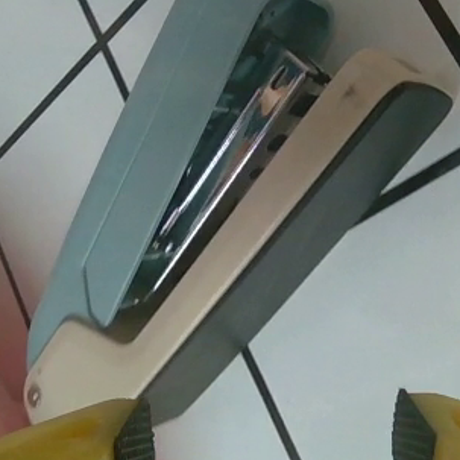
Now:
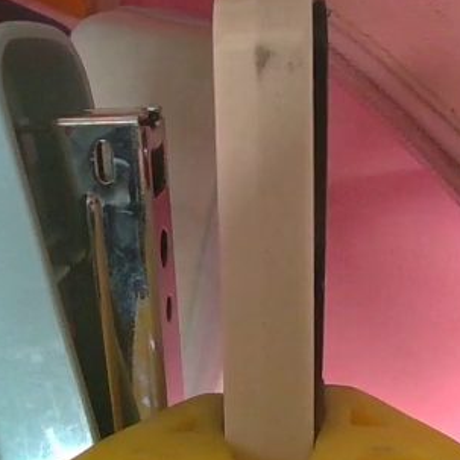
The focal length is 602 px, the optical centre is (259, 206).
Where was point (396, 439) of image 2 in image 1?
on the gripper
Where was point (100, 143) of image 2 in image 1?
moved
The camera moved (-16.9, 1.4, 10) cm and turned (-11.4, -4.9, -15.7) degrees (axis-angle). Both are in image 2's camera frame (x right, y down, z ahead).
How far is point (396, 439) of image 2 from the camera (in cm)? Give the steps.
Same point in image 1: it moves with the camera, so can't triangulate
Estimated depth ≈ 7.4 cm
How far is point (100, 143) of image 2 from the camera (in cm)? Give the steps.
Same point in image 1: it moved, so can't triangulate
Estimated depth ≈ 8.8 cm
